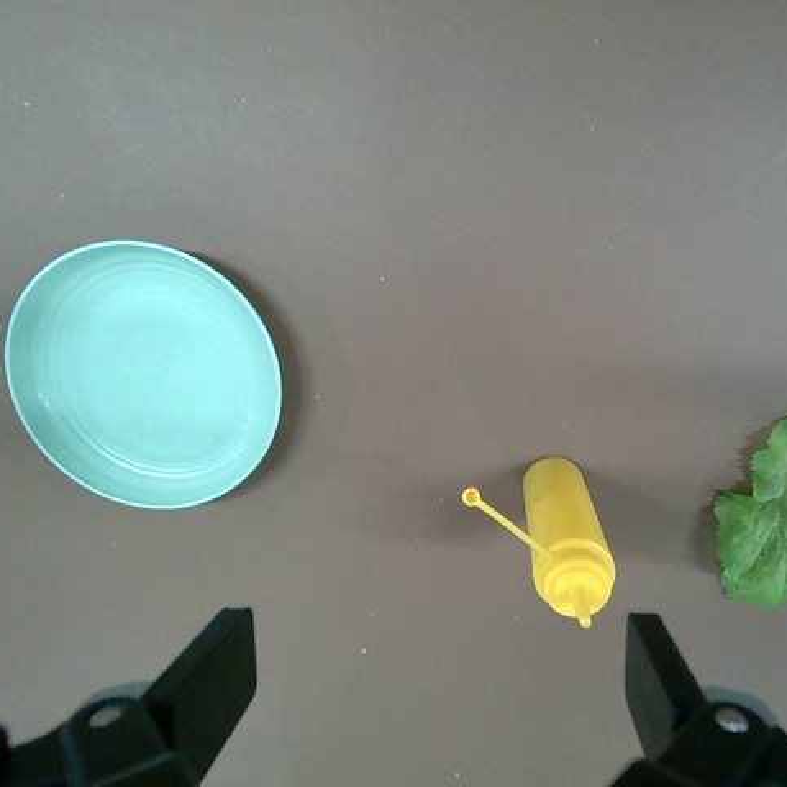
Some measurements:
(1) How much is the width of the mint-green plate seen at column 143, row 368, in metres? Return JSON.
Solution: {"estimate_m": 0.199}
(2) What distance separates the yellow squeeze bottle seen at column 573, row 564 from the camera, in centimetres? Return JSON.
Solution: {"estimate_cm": 35.2}
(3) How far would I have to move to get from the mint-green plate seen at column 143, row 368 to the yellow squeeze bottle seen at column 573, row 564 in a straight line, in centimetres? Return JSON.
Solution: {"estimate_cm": 34.9}
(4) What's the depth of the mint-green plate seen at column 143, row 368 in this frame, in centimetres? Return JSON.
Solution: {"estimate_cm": 47.4}
